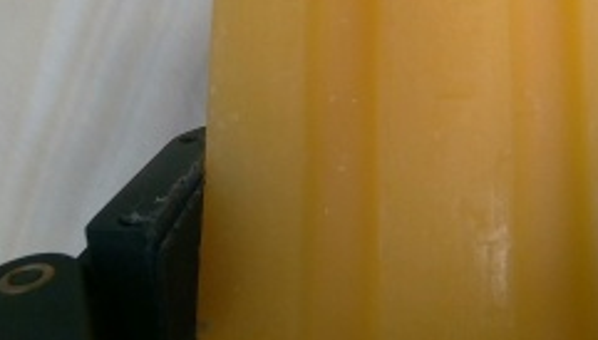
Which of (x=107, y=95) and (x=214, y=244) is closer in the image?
(x=214, y=244)

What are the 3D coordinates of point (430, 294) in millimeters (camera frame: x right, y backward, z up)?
(18, -72, -17)

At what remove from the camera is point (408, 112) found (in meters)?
0.073

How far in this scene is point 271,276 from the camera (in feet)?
0.251

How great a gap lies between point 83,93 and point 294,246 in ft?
0.296

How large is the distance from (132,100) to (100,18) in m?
0.023

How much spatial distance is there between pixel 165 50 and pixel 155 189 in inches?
2.86

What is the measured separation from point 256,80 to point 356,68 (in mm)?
14

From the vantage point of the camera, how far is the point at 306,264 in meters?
0.076

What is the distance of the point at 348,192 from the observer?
75 mm

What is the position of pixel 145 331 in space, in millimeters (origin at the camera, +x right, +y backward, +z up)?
(-19, -72, -20)

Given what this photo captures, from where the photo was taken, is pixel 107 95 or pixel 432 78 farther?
pixel 107 95

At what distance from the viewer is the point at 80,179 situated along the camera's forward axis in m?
0.142

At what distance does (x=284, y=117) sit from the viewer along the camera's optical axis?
0.254ft

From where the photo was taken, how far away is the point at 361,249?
74mm

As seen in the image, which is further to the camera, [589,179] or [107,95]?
[107,95]

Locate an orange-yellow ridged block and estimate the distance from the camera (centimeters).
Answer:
(440, 147), 7.2 centimeters

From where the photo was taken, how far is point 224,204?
7.9cm
